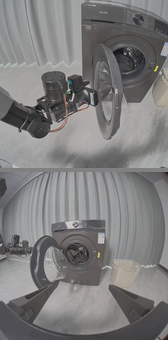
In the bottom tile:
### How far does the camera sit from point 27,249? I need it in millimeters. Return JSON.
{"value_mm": 372}

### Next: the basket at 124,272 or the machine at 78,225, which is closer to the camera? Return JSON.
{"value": "machine"}

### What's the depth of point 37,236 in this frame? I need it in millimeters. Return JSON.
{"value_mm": 1129}

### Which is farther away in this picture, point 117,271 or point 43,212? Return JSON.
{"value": "point 43,212"}

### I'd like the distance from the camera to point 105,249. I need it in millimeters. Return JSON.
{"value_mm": 1120}

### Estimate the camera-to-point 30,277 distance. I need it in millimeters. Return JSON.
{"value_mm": 834}

